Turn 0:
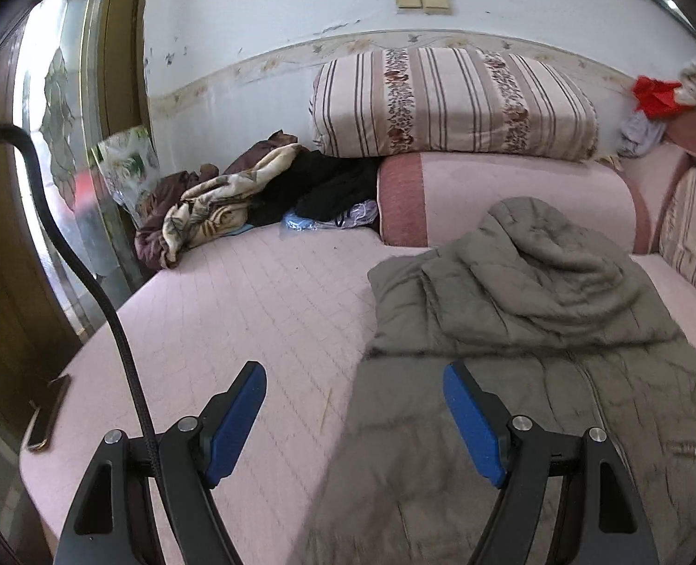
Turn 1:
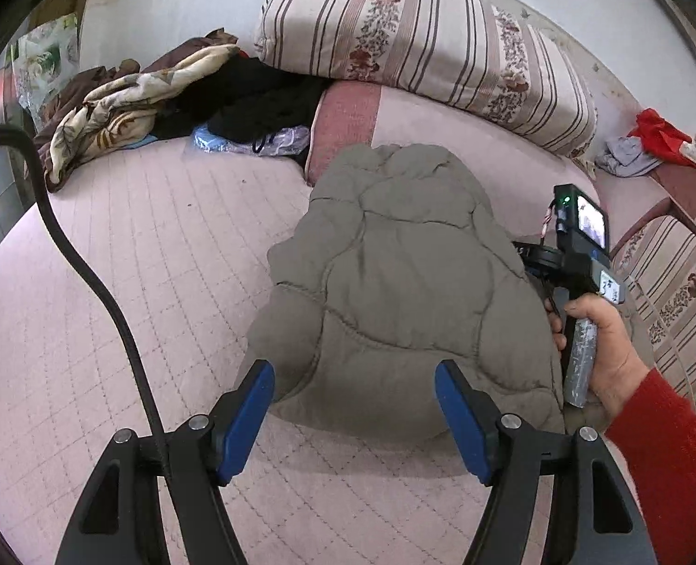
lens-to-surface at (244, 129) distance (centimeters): 46
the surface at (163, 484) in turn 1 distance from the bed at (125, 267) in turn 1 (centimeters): 24
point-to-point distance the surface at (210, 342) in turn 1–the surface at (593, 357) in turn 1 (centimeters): 35
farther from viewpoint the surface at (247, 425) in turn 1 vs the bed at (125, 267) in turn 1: bed at (125, 267) in turn 1
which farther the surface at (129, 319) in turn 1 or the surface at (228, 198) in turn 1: surface at (228, 198) in turn 1
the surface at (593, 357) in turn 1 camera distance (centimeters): 18
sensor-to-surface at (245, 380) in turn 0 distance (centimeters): 9
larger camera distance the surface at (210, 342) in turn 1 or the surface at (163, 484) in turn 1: surface at (210, 342) in turn 1
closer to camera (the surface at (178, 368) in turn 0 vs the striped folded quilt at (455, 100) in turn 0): surface at (178, 368) in turn 0
